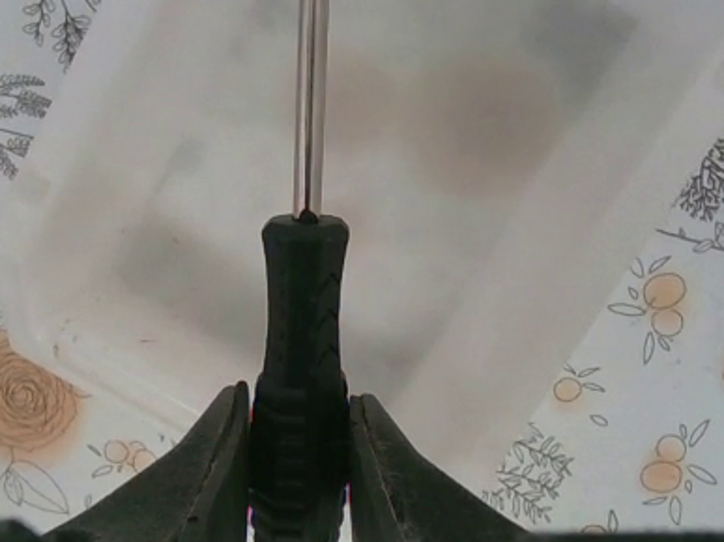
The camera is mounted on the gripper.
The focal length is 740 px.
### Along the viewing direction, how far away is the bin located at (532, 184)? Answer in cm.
about 22.8 cm

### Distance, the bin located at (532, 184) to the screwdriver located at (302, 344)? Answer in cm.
about 12.1 cm

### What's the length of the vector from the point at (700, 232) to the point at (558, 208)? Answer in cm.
about 4.4 cm

